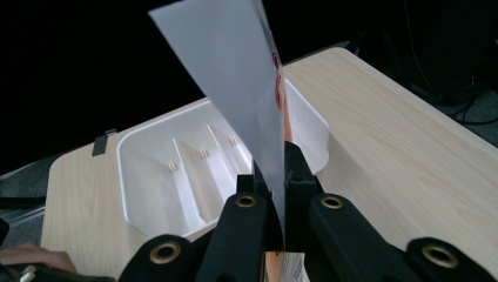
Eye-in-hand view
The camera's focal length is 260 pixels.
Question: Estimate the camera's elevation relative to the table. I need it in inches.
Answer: 12.0 in

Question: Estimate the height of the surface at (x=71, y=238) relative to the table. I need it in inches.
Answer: 0.0 in

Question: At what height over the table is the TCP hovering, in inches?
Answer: 8.4 in

